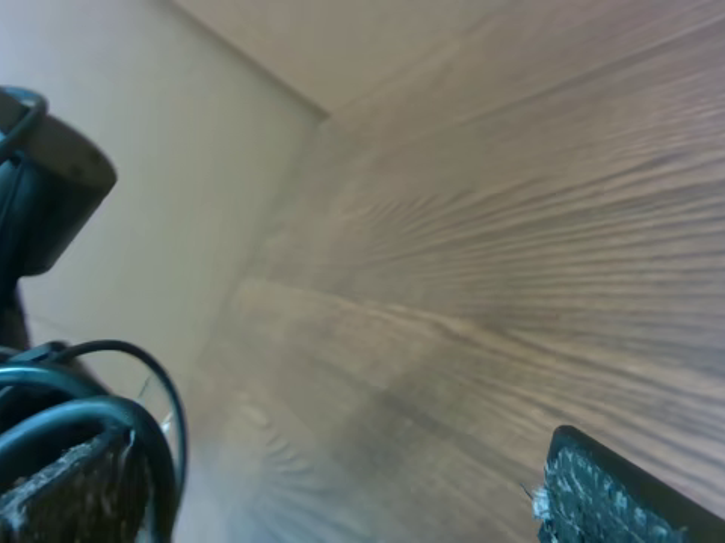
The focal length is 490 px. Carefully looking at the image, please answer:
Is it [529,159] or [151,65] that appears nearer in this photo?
[529,159]

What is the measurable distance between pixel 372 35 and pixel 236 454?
60.7 cm

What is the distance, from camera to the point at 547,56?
1.406 ft

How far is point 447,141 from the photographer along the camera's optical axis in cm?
51.5

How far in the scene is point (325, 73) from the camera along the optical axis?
0.861 m

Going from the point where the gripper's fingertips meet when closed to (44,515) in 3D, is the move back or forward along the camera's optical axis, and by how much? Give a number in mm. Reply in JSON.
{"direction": "back", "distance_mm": 34}

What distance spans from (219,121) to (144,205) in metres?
0.216

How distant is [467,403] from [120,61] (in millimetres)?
867

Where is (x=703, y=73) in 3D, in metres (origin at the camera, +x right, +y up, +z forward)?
(0.198, 0.115, 0.283)

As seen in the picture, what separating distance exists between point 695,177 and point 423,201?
0.265m

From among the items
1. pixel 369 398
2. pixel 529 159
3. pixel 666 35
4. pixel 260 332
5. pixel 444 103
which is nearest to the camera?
pixel 666 35

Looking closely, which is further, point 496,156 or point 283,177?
point 283,177

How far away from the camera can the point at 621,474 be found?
0.239 feet

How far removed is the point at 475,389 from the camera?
12.51 inches

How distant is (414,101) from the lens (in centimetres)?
65.2

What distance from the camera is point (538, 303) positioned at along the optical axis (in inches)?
12.08

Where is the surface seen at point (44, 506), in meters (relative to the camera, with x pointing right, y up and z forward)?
(-0.041, -0.030, 0.062)

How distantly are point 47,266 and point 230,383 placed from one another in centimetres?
55.7

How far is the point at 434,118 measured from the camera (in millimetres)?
568

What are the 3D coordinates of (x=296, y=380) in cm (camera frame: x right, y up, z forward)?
(-7.4, -12.3, 55.1)

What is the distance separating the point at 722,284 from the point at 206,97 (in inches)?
35.63

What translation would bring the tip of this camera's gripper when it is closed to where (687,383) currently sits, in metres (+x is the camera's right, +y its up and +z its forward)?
(0.143, -0.015, 0.119)

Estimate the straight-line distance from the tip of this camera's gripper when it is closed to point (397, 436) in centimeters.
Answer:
28.0

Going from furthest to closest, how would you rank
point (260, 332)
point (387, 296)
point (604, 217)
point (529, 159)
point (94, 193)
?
1. point (260, 332)
2. point (387, 296)
3. point (529, 159)
4. point (604, 217)
5. point (94, 193)

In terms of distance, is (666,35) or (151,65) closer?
(666,35)

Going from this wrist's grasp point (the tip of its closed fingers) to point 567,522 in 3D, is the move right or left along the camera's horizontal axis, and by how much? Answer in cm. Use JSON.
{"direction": "right", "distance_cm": 3.7}

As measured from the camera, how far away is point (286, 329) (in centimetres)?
65.6
